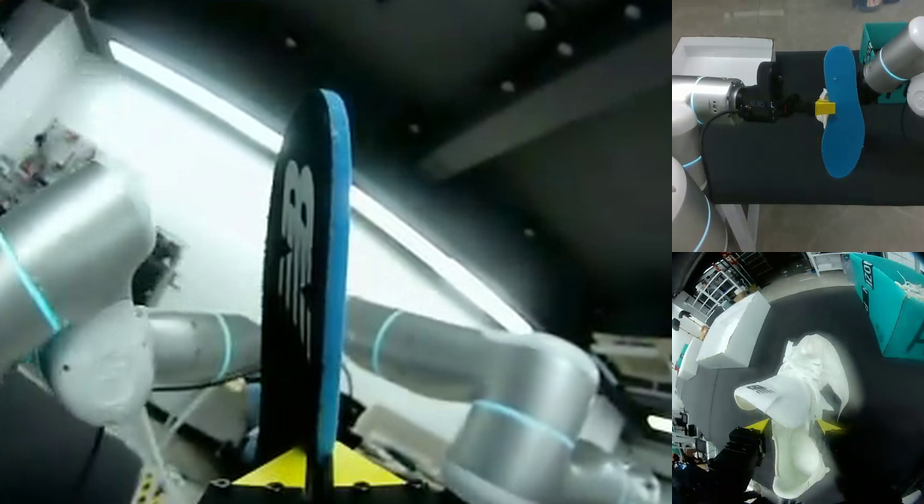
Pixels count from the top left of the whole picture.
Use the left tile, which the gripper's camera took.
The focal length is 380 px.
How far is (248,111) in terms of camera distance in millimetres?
2783

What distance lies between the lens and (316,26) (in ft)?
8.538

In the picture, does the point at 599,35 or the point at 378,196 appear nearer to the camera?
the point at 599,35

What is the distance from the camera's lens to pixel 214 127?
320.4 centimetres

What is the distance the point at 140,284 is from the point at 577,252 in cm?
380.8

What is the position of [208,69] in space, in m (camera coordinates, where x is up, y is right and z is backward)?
(1.630, -1.083, -2.944)

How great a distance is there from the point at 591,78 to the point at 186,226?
9.897 feet

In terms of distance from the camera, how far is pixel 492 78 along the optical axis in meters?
2.248

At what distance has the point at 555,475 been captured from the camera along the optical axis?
0.268 metres

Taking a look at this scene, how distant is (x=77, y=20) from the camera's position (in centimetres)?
252.8

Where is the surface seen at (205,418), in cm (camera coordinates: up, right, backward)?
(-135.9, -109.2, -281.4)

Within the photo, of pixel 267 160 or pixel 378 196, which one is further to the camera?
pixel 267 160

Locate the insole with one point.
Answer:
[306, 293]

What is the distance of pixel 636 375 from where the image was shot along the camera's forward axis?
2932mm

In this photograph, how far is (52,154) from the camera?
2.694m

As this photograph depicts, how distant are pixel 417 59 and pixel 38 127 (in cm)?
337.4

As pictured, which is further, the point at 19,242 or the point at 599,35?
the point at 599,35

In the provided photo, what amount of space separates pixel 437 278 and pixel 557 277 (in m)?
1.453
